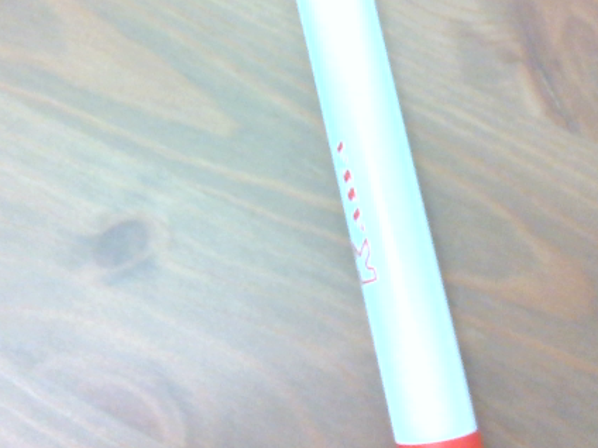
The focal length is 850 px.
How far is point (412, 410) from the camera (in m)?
0.156
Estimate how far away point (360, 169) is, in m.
0.166
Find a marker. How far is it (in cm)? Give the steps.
Pixel: (415, 343)
Endpoints: (349, 224), (423, 206)
Span in pixels = sqrt((423 - 349)^2 + (224 - 206)^2) = 76 px
True span: about 1.5 cm
Distance from the camera = focal length * true span / span in pixels = 850 * 1.5 / 76 = 16.8 cm
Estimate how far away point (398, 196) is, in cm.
16.3
